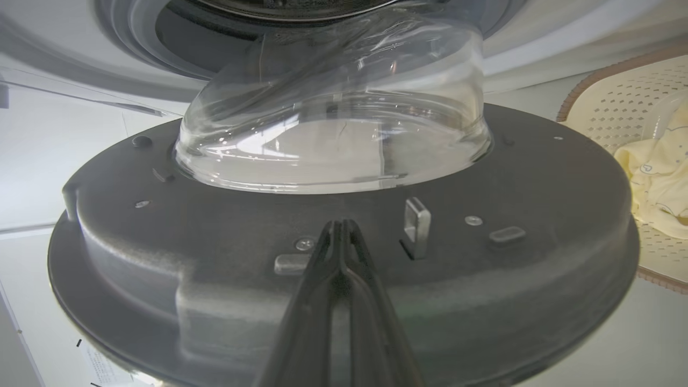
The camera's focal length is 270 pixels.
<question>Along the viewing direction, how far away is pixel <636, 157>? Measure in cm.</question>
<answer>33.9</answer>
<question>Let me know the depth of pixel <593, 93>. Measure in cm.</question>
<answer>34.1</answer>
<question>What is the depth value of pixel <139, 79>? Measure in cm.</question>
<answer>23.7</answer>
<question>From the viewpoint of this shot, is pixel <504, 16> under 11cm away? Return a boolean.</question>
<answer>false</answer>
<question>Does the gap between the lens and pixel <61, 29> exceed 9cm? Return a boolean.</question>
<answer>true</answer>
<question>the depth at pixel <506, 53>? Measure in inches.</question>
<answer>12.5</answer>
